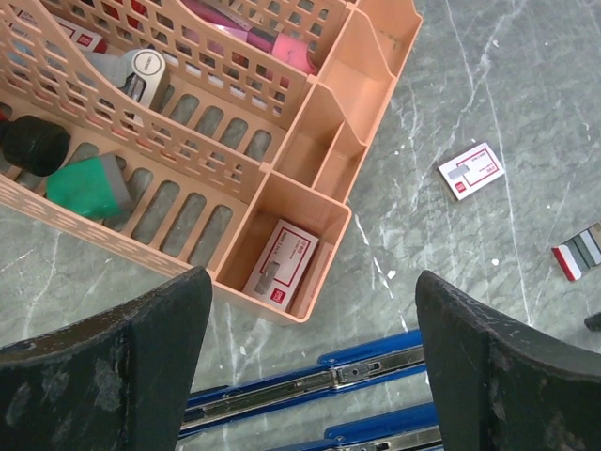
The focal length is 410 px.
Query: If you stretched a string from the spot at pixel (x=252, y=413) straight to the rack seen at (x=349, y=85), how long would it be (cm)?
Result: ~29.1 cm
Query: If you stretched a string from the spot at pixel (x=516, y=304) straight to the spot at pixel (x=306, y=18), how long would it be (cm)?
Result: ~33.0 cm
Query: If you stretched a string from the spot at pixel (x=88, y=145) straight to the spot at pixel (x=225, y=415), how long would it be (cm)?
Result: ~23.8 cm
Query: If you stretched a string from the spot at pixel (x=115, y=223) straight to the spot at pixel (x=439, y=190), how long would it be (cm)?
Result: ~29.5 cm
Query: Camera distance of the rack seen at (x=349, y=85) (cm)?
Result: About 37.8 cm.
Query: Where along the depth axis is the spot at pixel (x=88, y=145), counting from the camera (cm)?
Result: 34.0 cm, roughly.
